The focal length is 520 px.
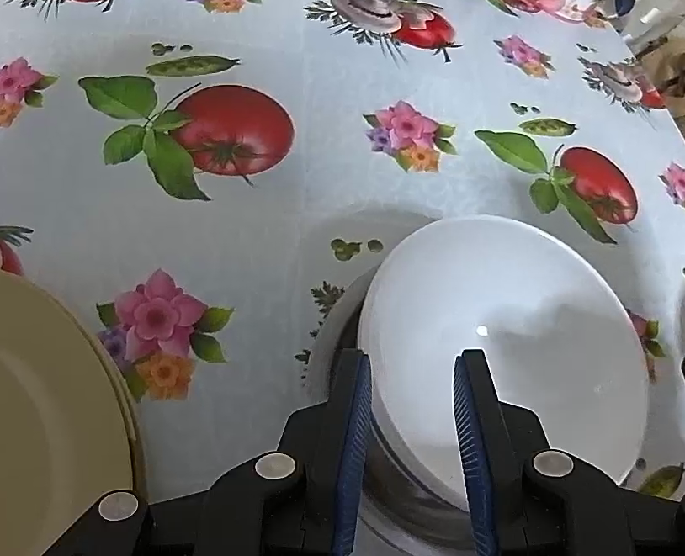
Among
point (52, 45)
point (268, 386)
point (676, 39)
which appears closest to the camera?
point (268, 386)

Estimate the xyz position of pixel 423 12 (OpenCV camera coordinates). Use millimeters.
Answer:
(62, -214, 376)

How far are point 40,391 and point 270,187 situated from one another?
148mm

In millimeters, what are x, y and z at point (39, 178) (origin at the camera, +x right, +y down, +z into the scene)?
(-153, -45, 224)

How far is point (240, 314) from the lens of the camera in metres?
0.221

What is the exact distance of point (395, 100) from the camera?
30.9cm

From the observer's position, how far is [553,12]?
1.439 ft

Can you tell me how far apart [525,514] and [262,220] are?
197mm

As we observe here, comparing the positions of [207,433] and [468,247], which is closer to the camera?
[468,247]

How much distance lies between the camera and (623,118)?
0.378 m

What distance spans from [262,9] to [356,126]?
4.84 inches

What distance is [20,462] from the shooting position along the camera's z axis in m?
0.149

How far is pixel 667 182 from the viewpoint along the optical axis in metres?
0.351

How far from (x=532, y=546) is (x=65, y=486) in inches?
5.94

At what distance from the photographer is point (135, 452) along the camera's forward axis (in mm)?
163

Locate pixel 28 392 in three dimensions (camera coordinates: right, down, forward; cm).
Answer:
(-11.4, 4.3, 15.9)

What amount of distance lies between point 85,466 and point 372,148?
0.712 ft

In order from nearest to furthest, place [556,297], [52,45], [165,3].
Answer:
[556,297], [52,45], [165,3]

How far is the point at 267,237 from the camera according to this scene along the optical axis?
0.241 m

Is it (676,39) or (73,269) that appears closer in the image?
(73,269)

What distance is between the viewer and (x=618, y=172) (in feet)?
1.106

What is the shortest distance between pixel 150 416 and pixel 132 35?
232 mm

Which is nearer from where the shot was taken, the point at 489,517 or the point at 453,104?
the point at 489,517
